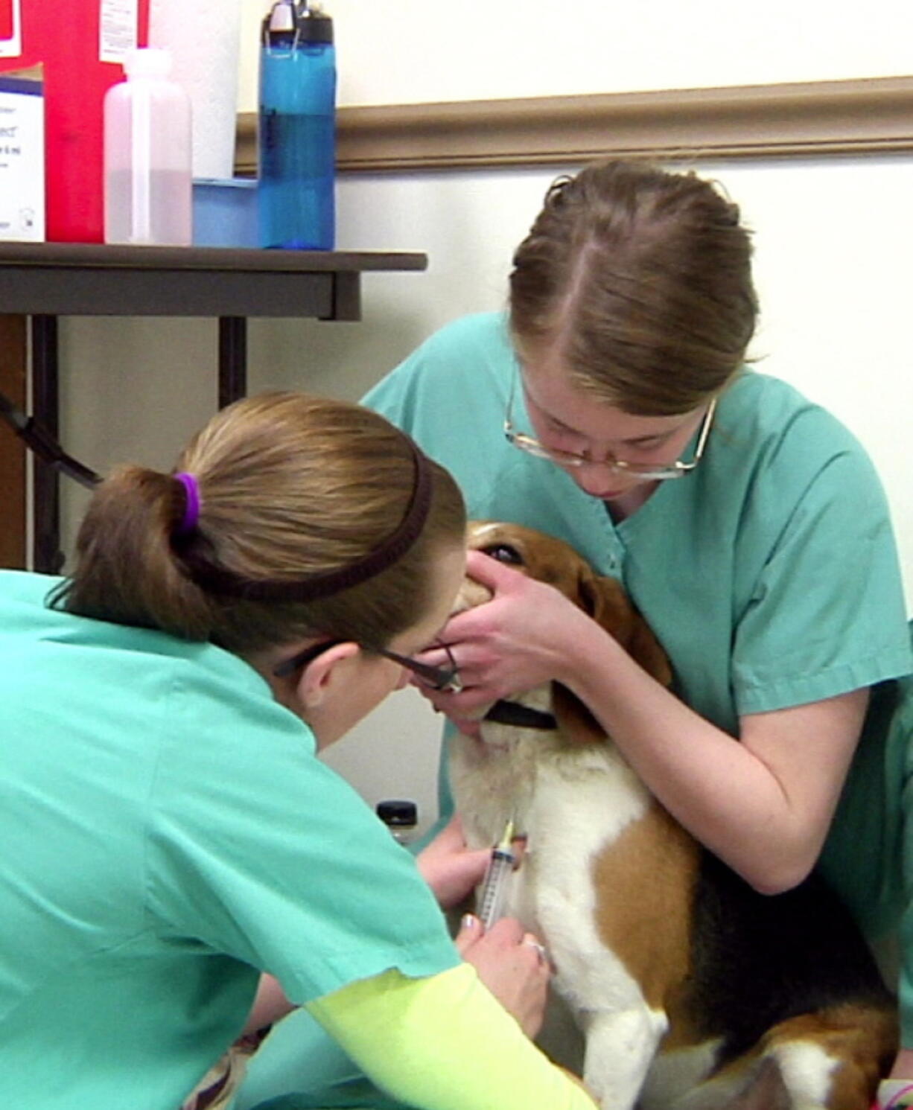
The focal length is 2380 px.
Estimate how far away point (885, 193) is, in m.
1.954
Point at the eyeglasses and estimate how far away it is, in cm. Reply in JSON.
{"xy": [609, 462], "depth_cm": 166.0}
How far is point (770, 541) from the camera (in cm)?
172.3
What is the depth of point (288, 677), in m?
1.436
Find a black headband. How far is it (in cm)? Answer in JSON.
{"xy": [329, 578], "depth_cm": 139.4}
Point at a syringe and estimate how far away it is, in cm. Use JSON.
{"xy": [497, 879], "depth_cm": 175.9}
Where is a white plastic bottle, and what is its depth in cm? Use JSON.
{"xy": [147, 154], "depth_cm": 204.2}
